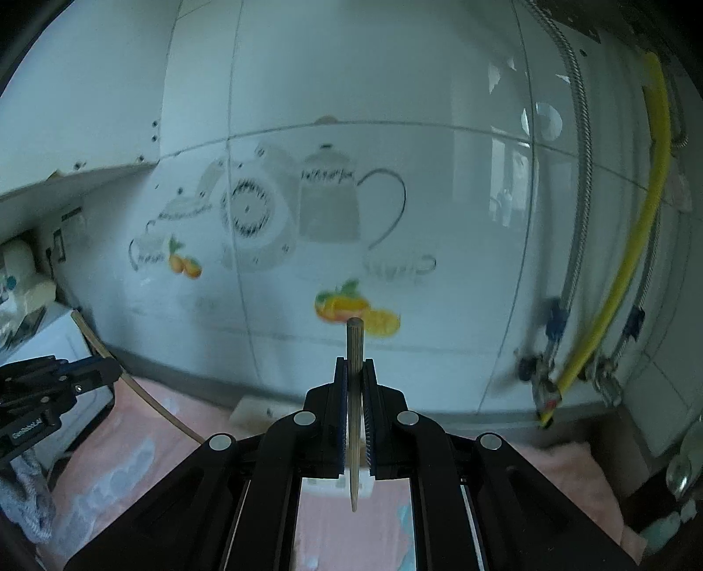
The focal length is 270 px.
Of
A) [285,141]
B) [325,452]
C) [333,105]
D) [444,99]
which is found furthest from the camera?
[285,141]

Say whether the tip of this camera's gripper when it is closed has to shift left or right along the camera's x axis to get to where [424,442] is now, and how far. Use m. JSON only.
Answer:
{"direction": "right", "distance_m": 0.018}

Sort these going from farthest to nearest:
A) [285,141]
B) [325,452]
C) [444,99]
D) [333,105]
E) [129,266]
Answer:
[129,266] → [285,141] → [333,105] → [444,99] → [325,452]

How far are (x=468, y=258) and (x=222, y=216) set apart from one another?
281 millimetres

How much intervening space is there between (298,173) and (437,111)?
0.504 feet

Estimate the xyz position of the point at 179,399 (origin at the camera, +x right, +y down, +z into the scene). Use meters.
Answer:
(-0.318, 0.186, 0.404)

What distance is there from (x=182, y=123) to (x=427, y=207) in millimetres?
319

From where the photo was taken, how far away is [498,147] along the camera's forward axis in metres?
0.207

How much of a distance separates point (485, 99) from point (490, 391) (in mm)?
358

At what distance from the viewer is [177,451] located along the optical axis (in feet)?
1.195

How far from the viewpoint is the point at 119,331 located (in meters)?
0.430

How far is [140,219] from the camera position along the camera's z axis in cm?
30.6

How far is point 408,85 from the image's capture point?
198 millimetres

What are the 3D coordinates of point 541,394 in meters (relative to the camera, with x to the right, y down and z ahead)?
(0.220, 0.110, 0.242)

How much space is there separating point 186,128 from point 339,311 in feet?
1.006

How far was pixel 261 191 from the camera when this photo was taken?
267 mm

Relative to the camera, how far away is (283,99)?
0.724 ft

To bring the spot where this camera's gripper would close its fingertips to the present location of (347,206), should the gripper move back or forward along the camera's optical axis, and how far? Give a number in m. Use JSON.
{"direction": "forward", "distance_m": 0.131}

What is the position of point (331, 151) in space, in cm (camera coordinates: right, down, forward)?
(-1.8, -14.6, 23.9)

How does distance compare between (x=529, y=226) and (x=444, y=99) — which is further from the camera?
(x=529, y=226)

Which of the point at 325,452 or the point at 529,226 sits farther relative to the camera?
the point at 529,226

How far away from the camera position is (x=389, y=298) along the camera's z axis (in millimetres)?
294

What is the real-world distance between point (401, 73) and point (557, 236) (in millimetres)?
237

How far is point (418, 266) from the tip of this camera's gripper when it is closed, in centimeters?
17.5

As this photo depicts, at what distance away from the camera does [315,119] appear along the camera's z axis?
22.7cm

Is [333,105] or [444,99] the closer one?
[444,99]

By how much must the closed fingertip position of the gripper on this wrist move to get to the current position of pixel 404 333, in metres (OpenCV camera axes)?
(0.062, 0.004, 0.179)
